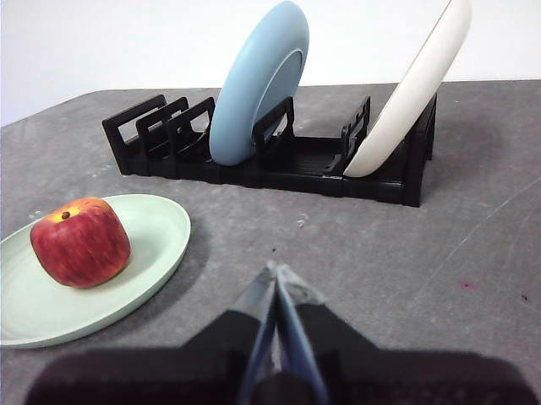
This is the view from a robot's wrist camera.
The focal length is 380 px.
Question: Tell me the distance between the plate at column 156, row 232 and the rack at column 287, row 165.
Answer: Approx. 7.1 inches.

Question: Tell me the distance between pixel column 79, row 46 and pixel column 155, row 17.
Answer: Approx. 9.8 inches.

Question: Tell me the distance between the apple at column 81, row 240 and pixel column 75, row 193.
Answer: Approx. 9.3 inches.

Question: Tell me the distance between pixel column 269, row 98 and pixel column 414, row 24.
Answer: Approx. 15.9 inches.

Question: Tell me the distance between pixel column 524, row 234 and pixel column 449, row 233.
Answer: Approx. 2.3 inches.

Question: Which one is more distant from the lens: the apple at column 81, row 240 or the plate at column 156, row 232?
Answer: The plate.

